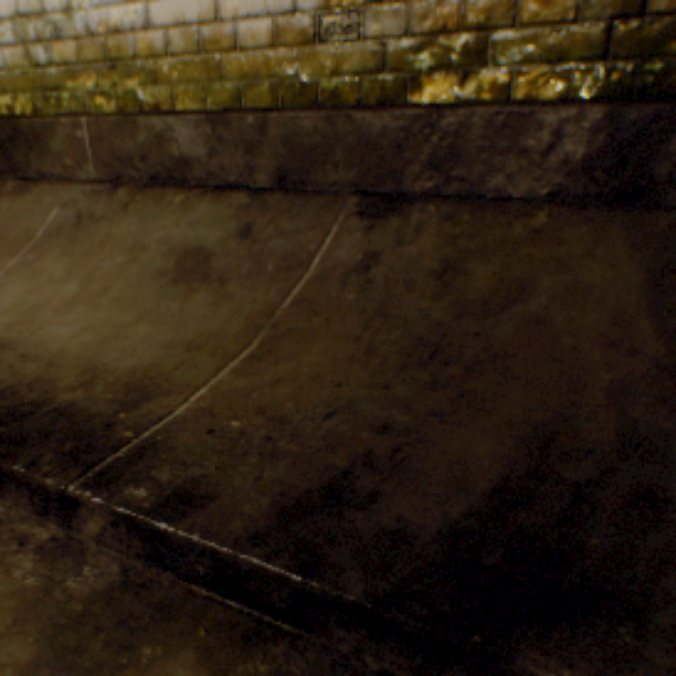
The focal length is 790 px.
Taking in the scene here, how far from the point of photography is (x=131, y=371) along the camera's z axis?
2152 mm

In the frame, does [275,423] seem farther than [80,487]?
Yes

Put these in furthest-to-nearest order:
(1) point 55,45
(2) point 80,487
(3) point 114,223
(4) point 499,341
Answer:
(1) point 55,45
(3) point 114,223
(4) point 499,341
(2) point 80,487

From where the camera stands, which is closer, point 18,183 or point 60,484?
point 60,484

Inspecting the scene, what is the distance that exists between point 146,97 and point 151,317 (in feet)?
3.54

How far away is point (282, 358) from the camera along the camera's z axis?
2.11 meters

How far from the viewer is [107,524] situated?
5.28 feet

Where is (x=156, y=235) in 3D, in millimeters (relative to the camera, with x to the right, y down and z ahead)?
(-640, -340, 2742)

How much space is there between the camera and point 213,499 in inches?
62.4

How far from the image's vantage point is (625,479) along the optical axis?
1.56 meters

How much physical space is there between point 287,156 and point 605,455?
5.04 feet

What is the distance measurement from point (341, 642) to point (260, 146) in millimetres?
1850

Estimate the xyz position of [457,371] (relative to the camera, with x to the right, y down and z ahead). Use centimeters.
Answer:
(27, 9, 194)

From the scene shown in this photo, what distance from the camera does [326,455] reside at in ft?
5.64

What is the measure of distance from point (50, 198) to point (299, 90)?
1.11 meters

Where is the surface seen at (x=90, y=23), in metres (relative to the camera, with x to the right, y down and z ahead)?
(-0.96, -1.17, 3.10)

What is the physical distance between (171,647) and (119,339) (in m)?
1.18

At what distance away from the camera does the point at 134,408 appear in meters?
1.98

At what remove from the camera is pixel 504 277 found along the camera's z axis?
2137 mm

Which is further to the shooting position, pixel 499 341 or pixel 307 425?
pixel 499 341

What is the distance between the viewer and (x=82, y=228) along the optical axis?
2924mm

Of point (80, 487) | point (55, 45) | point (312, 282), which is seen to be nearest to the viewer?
point (80, 487)

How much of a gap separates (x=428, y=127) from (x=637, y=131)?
1.82 ft
